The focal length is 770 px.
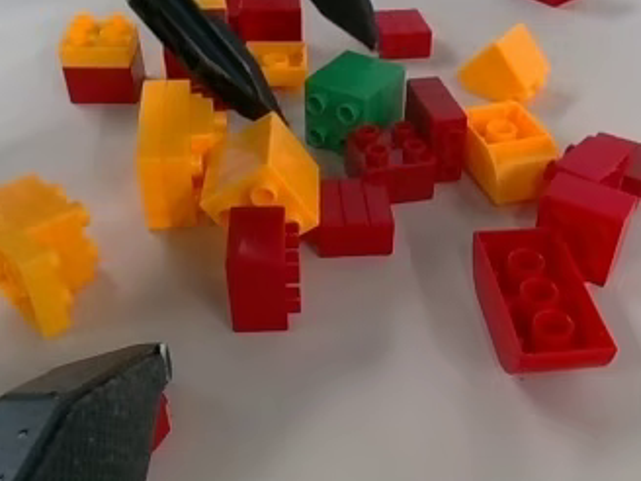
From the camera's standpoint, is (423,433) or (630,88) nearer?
(423,433)

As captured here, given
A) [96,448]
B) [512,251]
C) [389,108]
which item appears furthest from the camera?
[389,108]

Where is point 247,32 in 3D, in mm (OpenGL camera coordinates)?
(-36, 103, -404)

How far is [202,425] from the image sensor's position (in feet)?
0.760

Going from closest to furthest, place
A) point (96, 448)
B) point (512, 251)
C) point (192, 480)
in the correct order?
1. point (96, 448)
2. point (192, 480)
3. point (512, 251)

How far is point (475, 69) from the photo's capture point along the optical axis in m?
0.387

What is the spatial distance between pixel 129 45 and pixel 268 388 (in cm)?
19.9

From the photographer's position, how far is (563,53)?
434mm

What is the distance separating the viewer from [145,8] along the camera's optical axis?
0.323 m

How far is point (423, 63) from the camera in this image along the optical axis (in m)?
0.420

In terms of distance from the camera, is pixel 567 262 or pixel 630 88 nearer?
pixel 567 262

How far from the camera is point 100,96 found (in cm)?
37.8

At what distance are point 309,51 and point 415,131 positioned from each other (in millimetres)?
119

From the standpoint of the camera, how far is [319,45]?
435 millimetres

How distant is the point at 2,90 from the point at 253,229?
0.656 feet

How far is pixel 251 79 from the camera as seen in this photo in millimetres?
325

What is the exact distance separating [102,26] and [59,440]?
13.52 inches

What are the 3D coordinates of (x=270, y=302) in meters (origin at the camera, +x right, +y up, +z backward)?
(-0.016, -0.020, -0.254)

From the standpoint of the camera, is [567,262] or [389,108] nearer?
[567,262]

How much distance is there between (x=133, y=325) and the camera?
0.266 m

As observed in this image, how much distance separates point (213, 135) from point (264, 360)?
9.7 cm

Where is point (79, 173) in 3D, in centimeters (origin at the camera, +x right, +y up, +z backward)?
(-10.0, 2.7, -33.8)

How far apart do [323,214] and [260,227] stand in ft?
0.127
